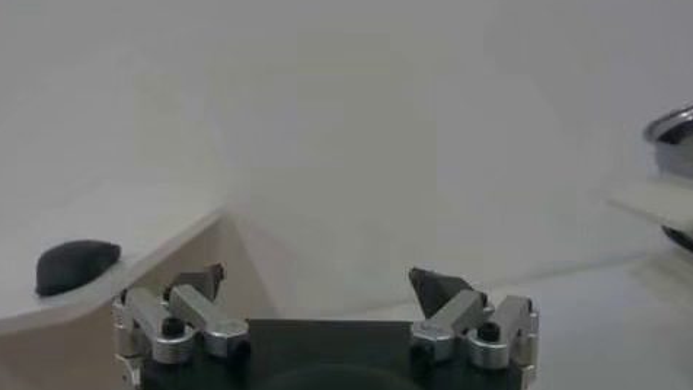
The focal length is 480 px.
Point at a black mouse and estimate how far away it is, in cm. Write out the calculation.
Location: (74, 262)
Endpoints: (37, 276), (120, 249)
Span in pixels = √((120 − 37)² + (276 − 249)²) = 87 px
Physical span ≈ 8.7 cm
Distance from the camera = focal length × physical span / span in pixels = 480 × 8.7 / 87 = 48.0 cm
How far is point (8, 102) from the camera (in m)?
0.77
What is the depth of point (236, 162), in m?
0.72
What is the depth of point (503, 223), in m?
0.66
